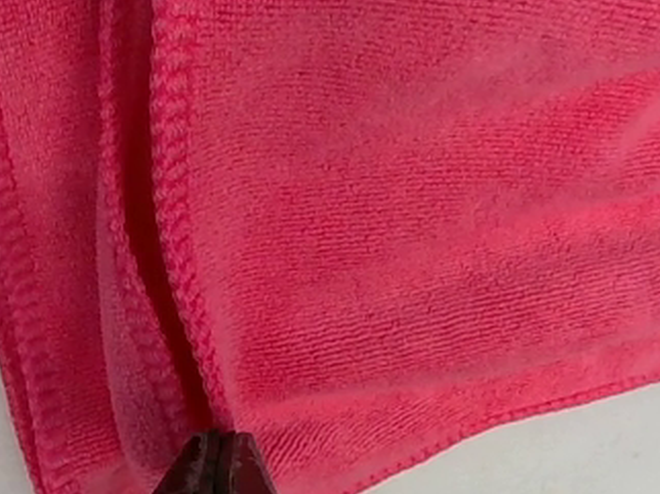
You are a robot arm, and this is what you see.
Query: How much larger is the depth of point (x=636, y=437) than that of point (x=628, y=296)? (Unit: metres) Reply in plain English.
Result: 0.054m, approximately.
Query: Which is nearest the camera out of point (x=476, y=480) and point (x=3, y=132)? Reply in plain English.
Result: Closer: point (x=3, y=132)
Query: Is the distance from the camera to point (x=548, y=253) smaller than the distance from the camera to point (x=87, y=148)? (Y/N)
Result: N
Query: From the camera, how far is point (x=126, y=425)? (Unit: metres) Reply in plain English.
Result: About 0.159m.
